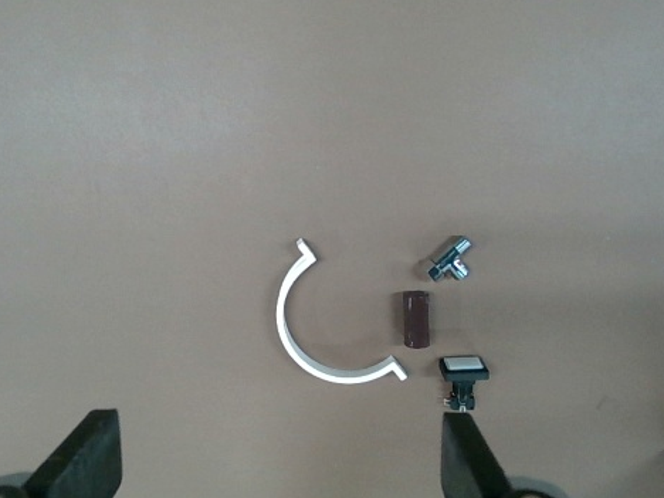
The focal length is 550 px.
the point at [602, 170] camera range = 62.9 cm.
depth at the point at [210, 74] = 59.9 cm.
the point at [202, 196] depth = 62.1 cm.
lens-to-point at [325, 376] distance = 63.9 cm.
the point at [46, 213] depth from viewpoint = 61.9 cm.
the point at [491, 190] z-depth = 62.9 cm.
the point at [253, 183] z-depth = 62.0 cm.
